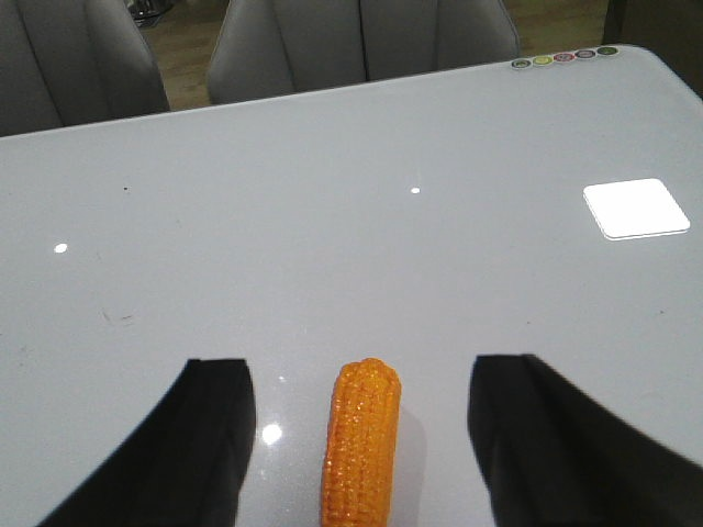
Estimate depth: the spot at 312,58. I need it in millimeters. 891 mm from the camera.
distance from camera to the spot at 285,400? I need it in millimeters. I'd say 410 mm.
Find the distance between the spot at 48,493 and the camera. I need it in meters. That's 0.380 m.
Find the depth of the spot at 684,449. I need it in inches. About 13.5 in from the camera.
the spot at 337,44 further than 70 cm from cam yes
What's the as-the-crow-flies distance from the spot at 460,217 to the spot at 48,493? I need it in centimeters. 40.7 cm
